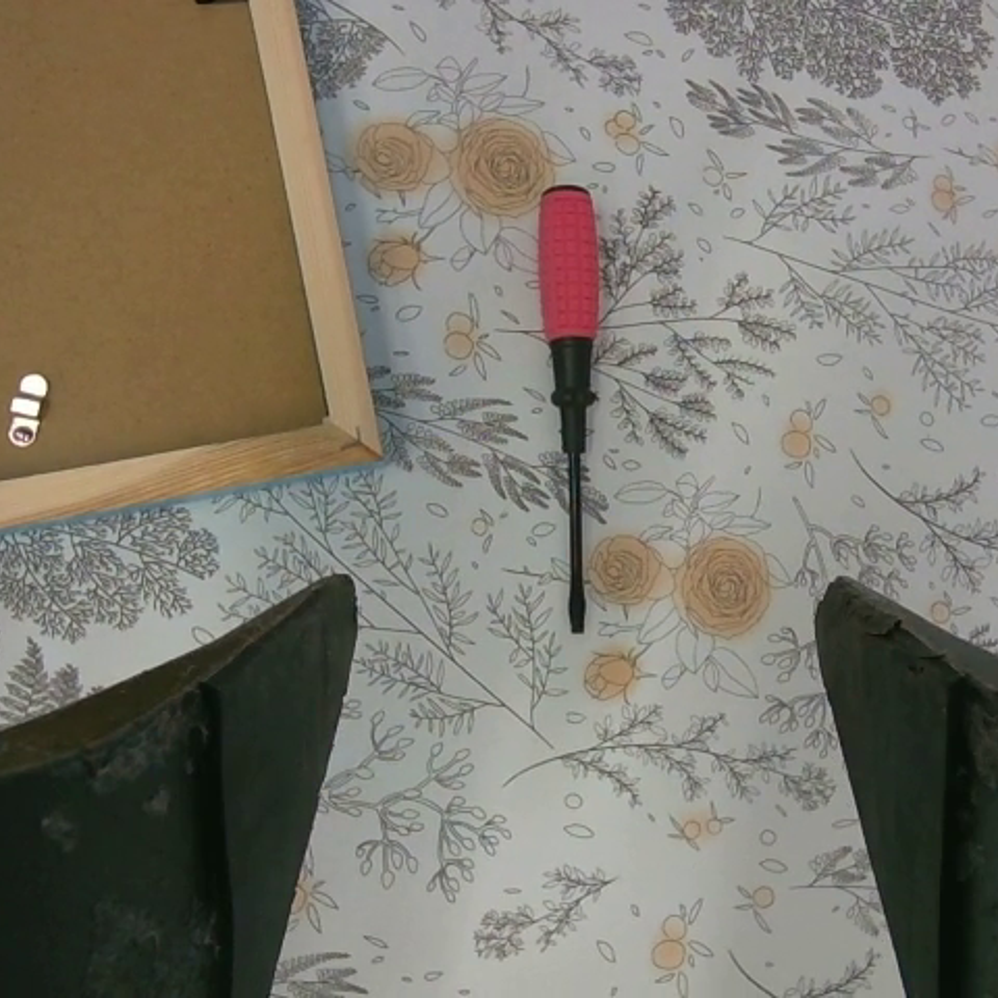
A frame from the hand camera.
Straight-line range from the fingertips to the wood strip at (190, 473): 0.17 m.
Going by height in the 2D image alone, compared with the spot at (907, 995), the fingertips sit higher.
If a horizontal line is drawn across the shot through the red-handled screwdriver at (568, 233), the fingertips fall below it.
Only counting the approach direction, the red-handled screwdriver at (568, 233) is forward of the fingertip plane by 0.18 m.
